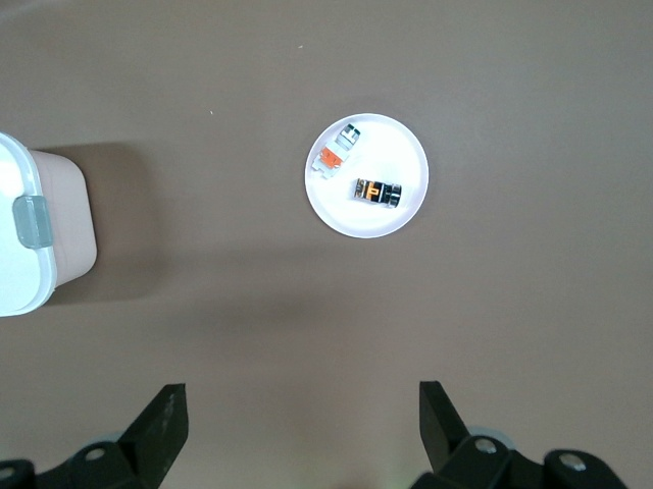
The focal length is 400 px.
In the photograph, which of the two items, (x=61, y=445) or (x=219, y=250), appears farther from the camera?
(x=61, y=445)

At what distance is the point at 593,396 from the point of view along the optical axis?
25.07 inches

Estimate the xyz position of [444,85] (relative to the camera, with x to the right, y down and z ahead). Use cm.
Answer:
(17.1, -23.9, 58.1)

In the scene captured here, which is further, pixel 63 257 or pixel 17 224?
pixel 63 257

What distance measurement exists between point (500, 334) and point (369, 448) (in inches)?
11.57

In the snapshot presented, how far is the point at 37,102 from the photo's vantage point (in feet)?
2.033

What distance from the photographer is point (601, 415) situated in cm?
64.1

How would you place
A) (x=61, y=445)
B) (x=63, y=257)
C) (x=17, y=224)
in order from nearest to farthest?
(x=17, y=224) → (x=63, y=257) → (x=61, y=445)

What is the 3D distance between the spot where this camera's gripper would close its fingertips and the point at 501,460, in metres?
0.085

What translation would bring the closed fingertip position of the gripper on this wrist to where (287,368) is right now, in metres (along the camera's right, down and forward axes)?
(-0.059, 0.145, 0.496)

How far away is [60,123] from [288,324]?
485 millimetres

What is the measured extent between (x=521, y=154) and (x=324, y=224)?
315 millimetres

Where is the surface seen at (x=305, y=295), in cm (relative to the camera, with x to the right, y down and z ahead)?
(-3.8, 8.1, 64.0)

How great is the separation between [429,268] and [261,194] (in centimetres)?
28.8

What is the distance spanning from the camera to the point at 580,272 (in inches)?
23.98

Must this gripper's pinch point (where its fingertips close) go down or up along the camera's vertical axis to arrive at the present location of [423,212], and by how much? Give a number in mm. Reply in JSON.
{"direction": "up", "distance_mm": 112}

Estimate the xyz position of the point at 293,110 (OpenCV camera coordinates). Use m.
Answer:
(-0.054, -0.207, 0.600)

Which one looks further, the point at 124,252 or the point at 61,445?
the point at 61,445

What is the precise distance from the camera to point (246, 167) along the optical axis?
61.6 centimetres

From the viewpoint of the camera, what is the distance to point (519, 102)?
1.896 ft

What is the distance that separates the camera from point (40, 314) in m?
0.672

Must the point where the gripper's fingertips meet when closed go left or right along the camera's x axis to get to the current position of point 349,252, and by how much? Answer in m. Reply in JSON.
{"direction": "right", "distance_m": 0.043}

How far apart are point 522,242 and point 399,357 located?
265 millimetres

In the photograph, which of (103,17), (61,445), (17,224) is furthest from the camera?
(61,445)

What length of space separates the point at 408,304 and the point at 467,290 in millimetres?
95

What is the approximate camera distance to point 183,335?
0.662 metres

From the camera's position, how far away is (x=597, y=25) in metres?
0.556
